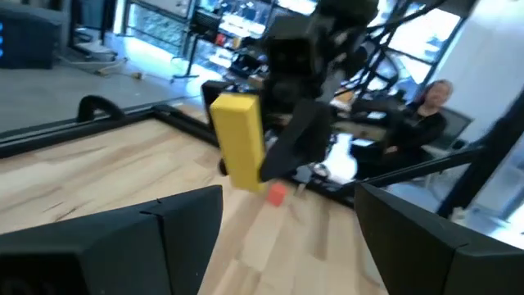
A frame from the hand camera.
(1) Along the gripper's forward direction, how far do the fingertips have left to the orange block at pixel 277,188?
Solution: 384 mm.
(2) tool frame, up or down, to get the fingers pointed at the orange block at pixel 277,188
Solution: Down.
